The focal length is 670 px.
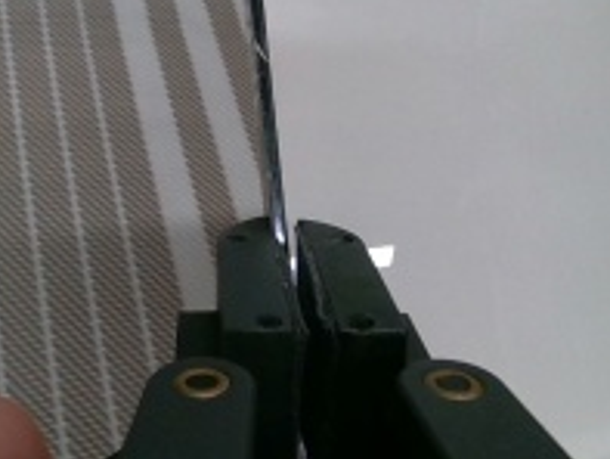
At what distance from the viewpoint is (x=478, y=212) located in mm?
140

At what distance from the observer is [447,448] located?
0.206 feet

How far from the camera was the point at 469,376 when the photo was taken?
0.244 ft

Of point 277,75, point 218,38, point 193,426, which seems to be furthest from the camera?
point 218,38

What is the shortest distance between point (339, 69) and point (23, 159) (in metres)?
0.109

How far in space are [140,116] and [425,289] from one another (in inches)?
4.85

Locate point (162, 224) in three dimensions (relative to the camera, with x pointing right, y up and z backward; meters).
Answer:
(-0.042, 0.001, -0.196)

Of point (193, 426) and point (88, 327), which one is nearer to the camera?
point (193, 426)

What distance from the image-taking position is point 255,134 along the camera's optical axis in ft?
0.731

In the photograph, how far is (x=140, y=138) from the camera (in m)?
0.208

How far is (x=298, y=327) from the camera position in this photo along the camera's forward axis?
0.277 ft

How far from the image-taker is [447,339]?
12.8 centimetres

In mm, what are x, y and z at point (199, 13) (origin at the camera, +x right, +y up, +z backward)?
(-39, 79, -243)

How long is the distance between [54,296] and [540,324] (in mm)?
120

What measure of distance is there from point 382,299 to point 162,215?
12.5 cm

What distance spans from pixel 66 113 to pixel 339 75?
0.110 meters

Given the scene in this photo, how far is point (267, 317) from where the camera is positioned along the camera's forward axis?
0.081m

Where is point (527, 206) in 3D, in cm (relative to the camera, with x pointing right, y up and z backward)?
(4.6, 0.5, -14.8)

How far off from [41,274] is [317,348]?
0.119 m

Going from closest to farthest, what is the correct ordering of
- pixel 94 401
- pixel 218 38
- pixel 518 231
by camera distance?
pixel 518 231 → pixel 94 401 → pixel 218 38

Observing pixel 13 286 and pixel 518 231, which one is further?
pixel 13 286

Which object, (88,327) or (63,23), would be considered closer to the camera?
(88,327)

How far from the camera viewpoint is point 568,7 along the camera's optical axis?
166mm
